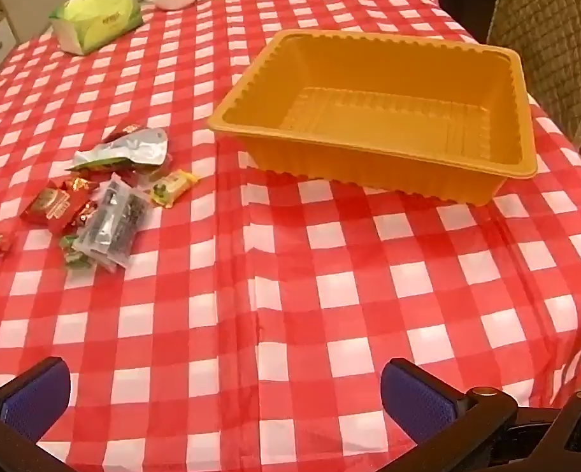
depth from camera for point [360, 61]
I need it in mm.
Answer:
508
what is distance of point [18, 109] to the camera
I need it in mm.
Answer:
622
Would you say point [407, 184] or point [32, 33] is farther from the camera?
Answer:
point [32, 33]
Pick the nearer of point [112, 67] and point [539, 344].
Answer:
point [539, 344]
Is point [254, 336] in excess of 530 millimetres from the lens? True or false?
Answer:
False.
Give me the direct distance from point [360, 61] to point [112, 67]. I need it in mm.
Answer:
386
